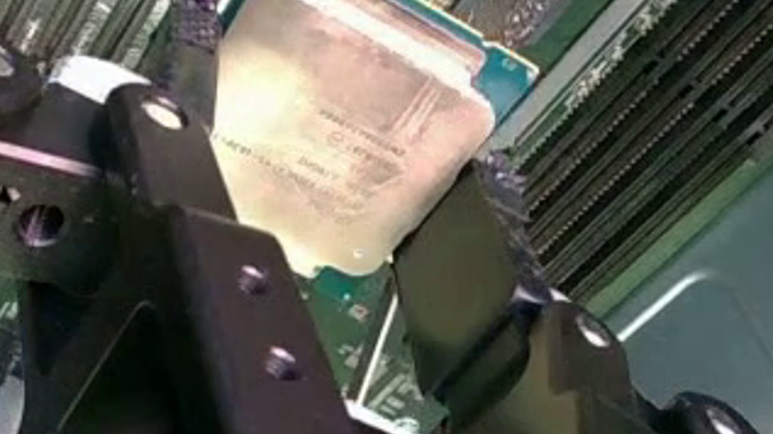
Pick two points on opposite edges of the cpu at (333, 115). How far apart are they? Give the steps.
Physical size ~ 4.2 cm
Edges: (219, 44), (447, 186)
Size in the image = sqrt((447 - 219)**2 + (186 - 44)**2) = 269 px
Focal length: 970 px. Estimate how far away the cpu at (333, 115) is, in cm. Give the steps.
Depth = focal length * physical size / size in the image = 970 * 4.2 / 269 = 15.1 cm
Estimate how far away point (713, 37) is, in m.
0.194
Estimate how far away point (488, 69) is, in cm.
14.7
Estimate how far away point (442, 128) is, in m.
0.145
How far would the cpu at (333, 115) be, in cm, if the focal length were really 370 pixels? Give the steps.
Depth = focal length * physical size / size in the image = 370 * 4.2 / 269 = 5.8 cm
